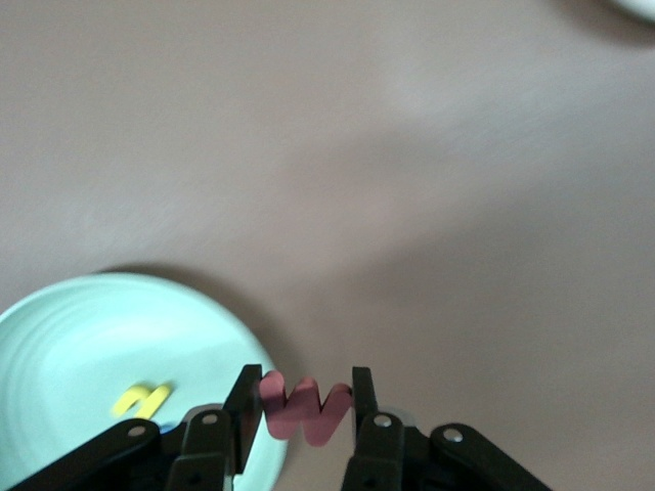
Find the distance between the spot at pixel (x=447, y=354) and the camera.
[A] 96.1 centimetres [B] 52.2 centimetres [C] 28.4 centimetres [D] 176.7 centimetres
[C] 28.4 centimetres
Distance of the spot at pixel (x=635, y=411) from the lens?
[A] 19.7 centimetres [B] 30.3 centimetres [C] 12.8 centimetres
[B] 30.3 centimetres
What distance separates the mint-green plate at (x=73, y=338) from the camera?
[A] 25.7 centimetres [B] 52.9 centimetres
[A] 25.7 centimetres
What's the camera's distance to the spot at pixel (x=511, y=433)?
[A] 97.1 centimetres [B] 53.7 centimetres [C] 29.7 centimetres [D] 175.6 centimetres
[C] 29.7 centimetres
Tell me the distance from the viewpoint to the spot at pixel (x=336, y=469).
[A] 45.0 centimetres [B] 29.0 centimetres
[B] 29.0 centimetres
